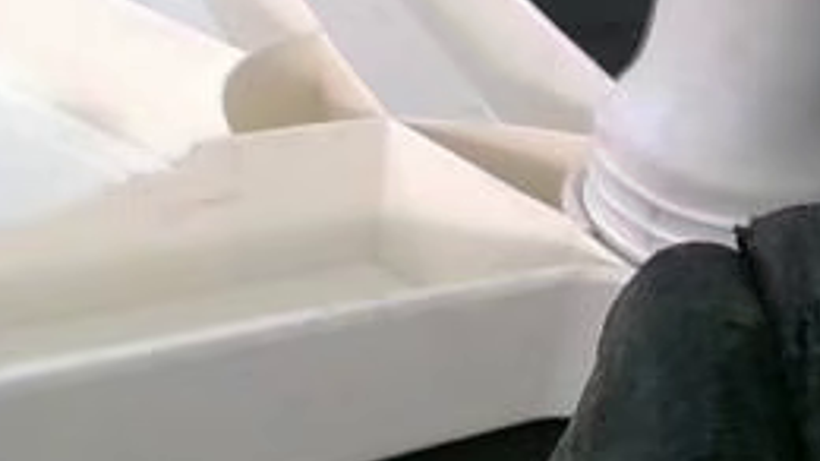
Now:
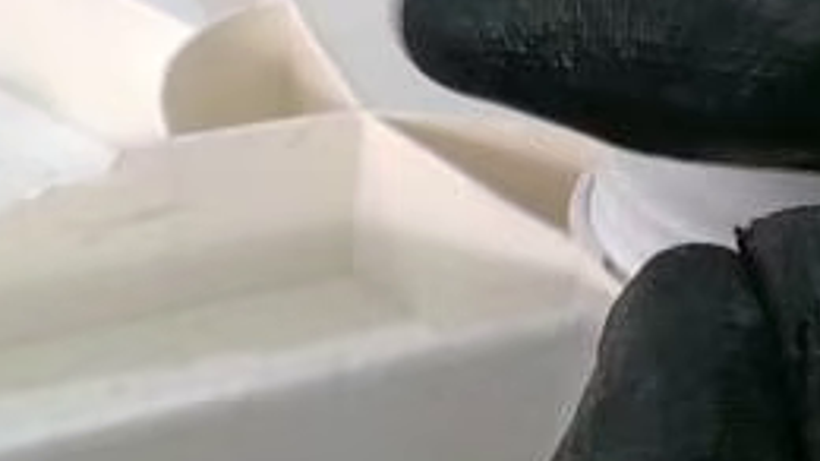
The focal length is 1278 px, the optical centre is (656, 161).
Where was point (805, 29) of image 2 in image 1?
moved
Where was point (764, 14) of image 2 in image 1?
moved
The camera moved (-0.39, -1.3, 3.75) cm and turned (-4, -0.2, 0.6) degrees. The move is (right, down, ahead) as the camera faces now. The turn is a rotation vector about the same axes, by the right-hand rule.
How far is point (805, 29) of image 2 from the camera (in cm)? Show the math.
Match in image 1: it moved, so can't triangulate
Estimated depth ≈ 12.2 cm
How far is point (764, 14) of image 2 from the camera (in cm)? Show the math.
Match in image 1: it moved, so can't triangulate
Estimated depth ≈ 12.1 cm
